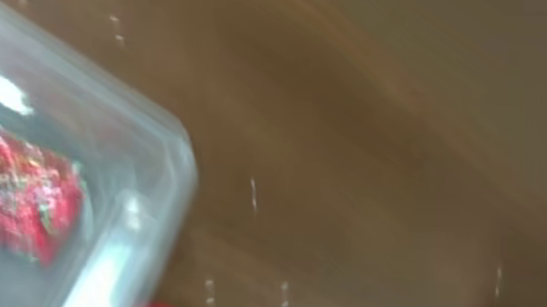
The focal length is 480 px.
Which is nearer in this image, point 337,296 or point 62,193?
point 62,193

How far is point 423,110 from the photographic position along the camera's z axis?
0.489 metres

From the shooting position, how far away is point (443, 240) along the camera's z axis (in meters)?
0.457

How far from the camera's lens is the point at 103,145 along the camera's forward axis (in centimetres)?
30.2

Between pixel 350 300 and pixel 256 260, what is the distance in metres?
0.090

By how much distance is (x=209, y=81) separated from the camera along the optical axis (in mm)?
369

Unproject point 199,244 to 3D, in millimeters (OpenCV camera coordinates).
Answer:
(-52, 64, 329)

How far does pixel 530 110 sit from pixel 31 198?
528 millimetres

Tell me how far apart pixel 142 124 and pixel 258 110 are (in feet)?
0.575

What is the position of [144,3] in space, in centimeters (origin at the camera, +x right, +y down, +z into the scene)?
(-9.9, -11.4, 35.7)

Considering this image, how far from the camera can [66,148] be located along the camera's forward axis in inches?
11.43

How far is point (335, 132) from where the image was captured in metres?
0.422

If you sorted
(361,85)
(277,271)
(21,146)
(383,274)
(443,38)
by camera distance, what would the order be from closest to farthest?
(21,146) < (277,271) < (383,274) < (361,85) < (443,38)

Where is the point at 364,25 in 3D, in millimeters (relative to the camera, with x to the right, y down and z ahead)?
(87, -123, 474)

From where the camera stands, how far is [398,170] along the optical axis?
45.0cm

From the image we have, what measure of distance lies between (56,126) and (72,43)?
0.220ft

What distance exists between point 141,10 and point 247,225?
18.0cm

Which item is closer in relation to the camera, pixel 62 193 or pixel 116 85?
pixel 62 193

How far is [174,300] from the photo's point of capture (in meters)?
0.308

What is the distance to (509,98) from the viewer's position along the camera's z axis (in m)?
0.554

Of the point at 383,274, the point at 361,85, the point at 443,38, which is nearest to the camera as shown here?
the point at 383,274

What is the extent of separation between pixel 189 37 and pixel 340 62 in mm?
148

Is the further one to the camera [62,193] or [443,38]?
[443,38]
